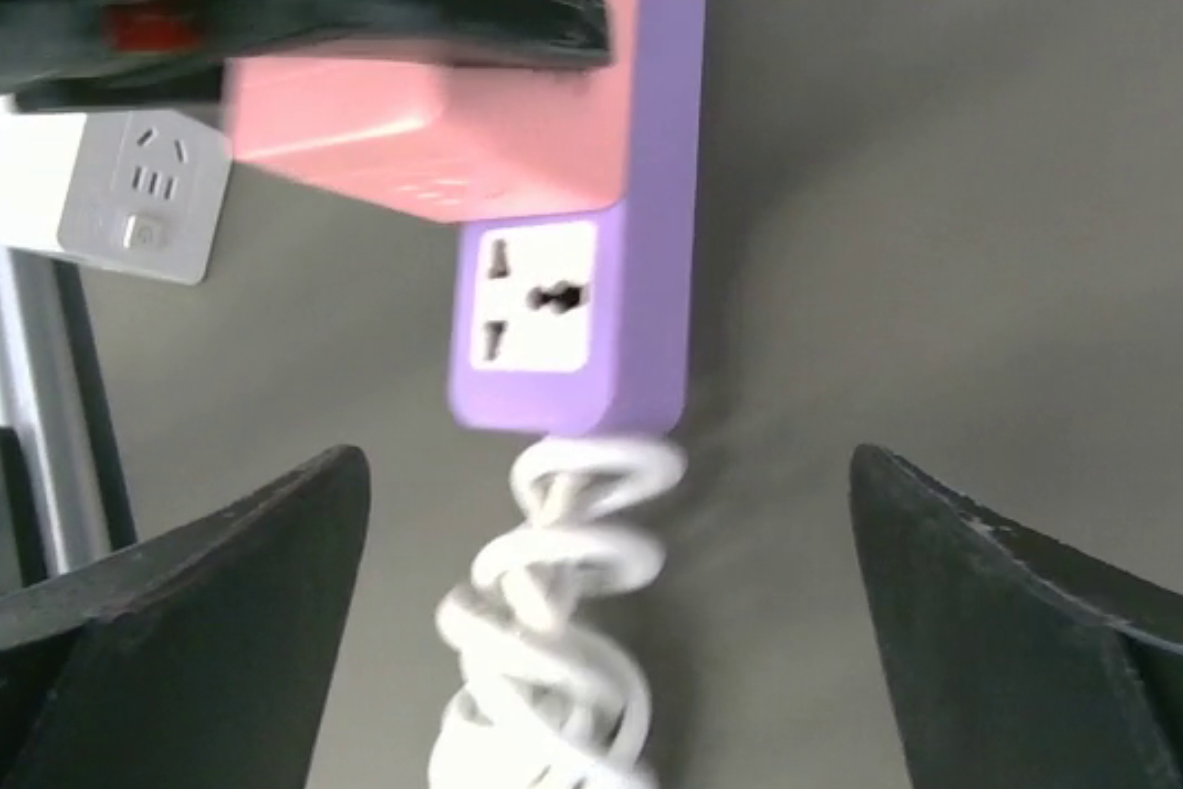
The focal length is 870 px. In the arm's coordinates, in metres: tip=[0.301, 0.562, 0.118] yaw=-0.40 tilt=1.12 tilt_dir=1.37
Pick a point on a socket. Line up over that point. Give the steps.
Socket: at (111, 191)
Spot straight below the gripper: (740, 490)
Error right in the image ≈ -0.205 m
Error up in the image ≈ 0.099 m
Image right, in the arm's axes = (cos(yaw), sin(yaw)) = (cos(-0.40), sin(-0.40)) = (0.921, -0.389)
Image up, in the arm's axes = (-sin(yaw), cos(yaw)) = (0.389, 0.921)
Move = error right * image right + error up * image up = -0.205 * (0.921, -0.389) + 0.099 * (0.389, 0.921) = (-0.150, 0.171) m
Target = tip + move = (0.301, 0.562) + (-0.150, 0.171) = (0.151, 0.733) m
Length of the move = sqrt((-0.150)^2 + 0.171^2) = 0.227 m
Lined up already (within 0.02 m)? 0.227 >= 0.02, so no
